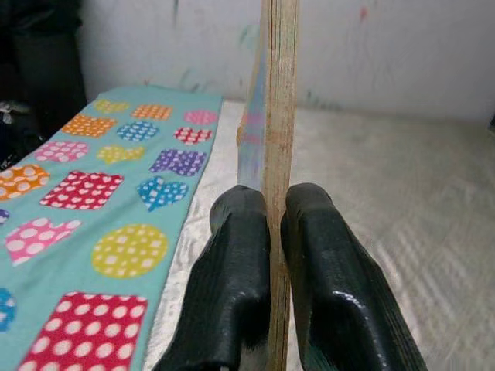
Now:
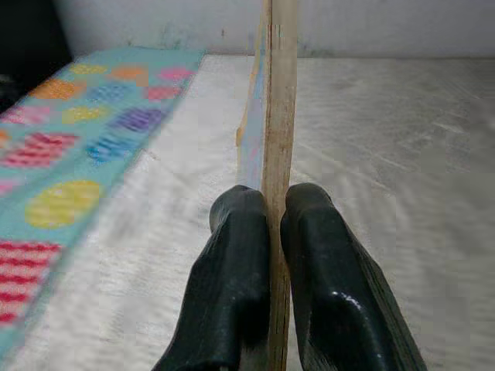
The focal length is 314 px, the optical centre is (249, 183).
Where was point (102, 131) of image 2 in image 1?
[147, 172]
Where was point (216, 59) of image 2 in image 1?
[235, 106]
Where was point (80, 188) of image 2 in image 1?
[144, 234]
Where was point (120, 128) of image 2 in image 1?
[165, 171]
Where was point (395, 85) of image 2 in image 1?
[405, 143]
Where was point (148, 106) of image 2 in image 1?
[185, 149]
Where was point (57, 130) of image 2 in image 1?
[98, 169]
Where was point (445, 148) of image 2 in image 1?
[470, 206]
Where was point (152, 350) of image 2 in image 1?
out of view
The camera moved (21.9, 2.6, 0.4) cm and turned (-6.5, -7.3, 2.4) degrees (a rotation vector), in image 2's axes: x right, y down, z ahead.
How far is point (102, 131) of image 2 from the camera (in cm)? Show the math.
In image 1: (147, 172)
Lens distortion: small
Corrected for the turn = (147, 172) rotated by (6.5, 7.3, -2.4) degrees = (188, 140)
Shift in x = 188 - 102 = 86 px
Pixels from centre = 188 - 249 = -61 px
Depth = (focal length * move right - pixels from centre * move ahead) / shift = (314 * 21.9 - (-61) * 0.4) / 86 = (6876.6 - (-24.4)) / 86 = 6901 / 86 = 80.2 cm
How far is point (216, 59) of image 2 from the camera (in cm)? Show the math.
In image 1: (235, 106)
Lens distortion: small
Corrected for the turn = (235, 106) rotated by (6.5, 7.3, -2.4) degrees = (271, 67)
Shift in x = 271 - 216 = 55 px
Pixels from centre = 271 - 249 = 22 px
Depth = (focal length * move right - pixels from centre * move ahead) / shift = (314 * 21.9 - 22 * 0.4) / 55 = (6876.6 - 8.8) / 55 = 6867.8 / 55 = 124.9 cm
